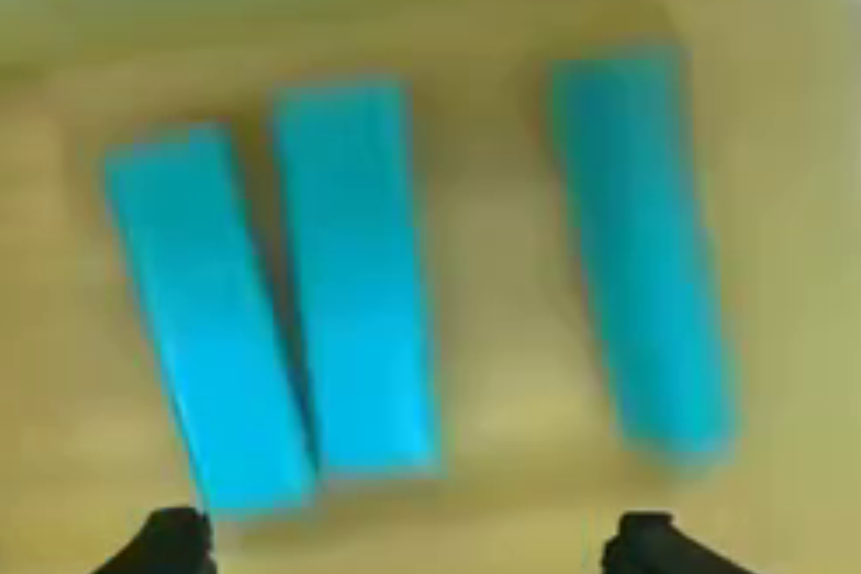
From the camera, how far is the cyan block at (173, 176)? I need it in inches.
8.6 inches
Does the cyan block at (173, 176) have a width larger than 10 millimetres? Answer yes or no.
yes
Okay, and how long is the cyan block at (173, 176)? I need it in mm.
77 millimetres
